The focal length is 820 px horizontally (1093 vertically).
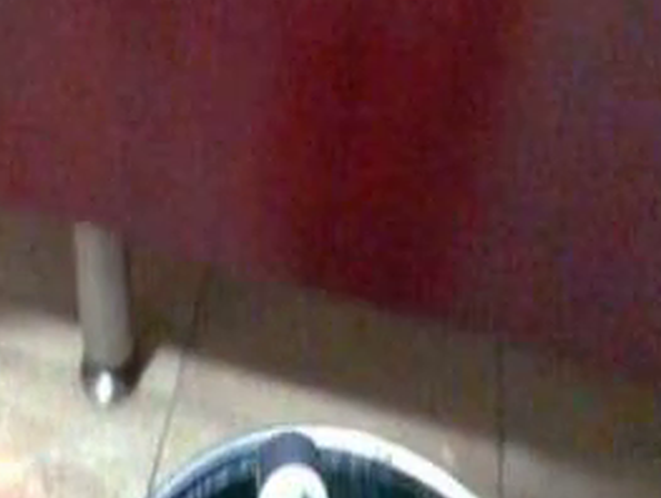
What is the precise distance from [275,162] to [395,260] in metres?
0.103

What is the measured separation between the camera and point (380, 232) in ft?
1.931

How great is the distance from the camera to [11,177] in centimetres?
61.6

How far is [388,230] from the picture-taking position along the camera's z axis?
58.6cm

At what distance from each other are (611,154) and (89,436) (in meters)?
0.521

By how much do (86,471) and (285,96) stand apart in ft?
1.259

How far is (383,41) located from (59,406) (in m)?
0.473

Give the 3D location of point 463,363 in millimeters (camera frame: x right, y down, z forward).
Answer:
(141, 94, 901)

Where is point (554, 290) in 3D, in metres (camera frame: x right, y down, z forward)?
(0.156, 0.023, 0.593)

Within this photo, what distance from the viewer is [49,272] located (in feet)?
2.933

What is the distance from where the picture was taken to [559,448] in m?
0.860

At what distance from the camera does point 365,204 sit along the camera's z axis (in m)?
0.579

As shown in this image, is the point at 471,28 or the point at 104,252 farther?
the point at 104,252

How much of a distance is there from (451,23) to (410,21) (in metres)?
0.024

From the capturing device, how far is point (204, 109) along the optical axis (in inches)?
21.99

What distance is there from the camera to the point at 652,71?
0.499 metres

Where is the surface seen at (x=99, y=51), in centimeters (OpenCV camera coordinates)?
(-15.7, -10.0, 54.7)

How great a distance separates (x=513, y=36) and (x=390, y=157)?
0.329ft

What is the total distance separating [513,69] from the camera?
0.511 meters
